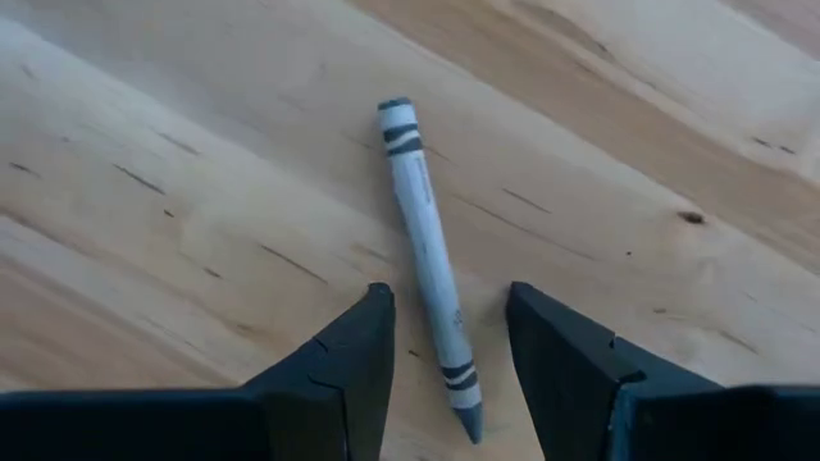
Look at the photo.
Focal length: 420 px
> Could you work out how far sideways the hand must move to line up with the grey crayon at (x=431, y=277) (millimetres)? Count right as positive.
-7
